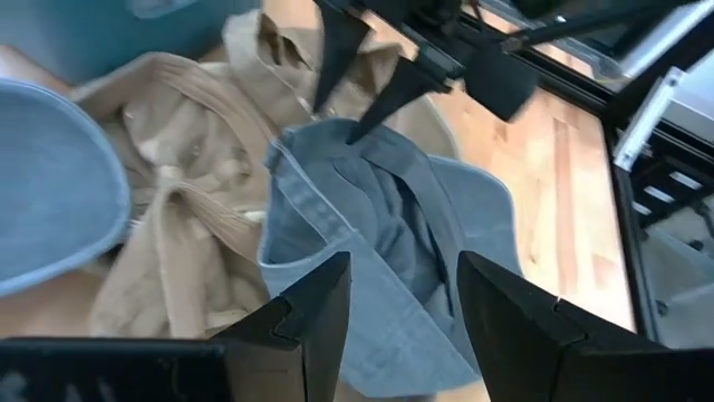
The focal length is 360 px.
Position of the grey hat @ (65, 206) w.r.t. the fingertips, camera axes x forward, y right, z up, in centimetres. (11.3, -19.4, 1.8)
